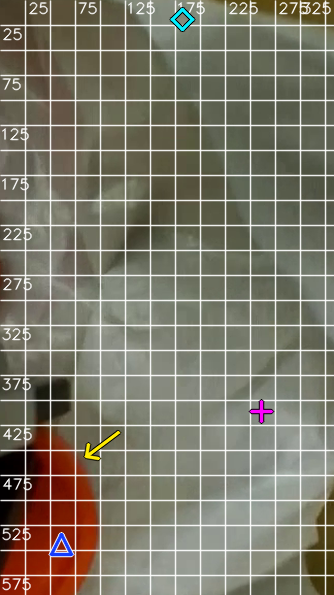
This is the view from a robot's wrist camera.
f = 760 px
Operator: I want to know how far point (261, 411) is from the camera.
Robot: The z-distance from the camera to point (261, 411) is 19.1 centimetres.
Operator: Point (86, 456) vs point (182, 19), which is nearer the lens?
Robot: Out of point (86, 456) and point (182, 19), closest to the camera is point (182, 19).
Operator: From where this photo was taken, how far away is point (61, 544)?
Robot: In this image, the depth of point (61, 544) is roughly 15.5 centimetres.
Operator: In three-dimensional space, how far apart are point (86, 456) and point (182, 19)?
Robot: As the crow flies, point (86, 456) to point (182, 19) is 12.5 centimetres.
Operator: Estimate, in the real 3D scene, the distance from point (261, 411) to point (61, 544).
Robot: Point (261, 411) and point (61, 544) are 6.2 centimetres apart.
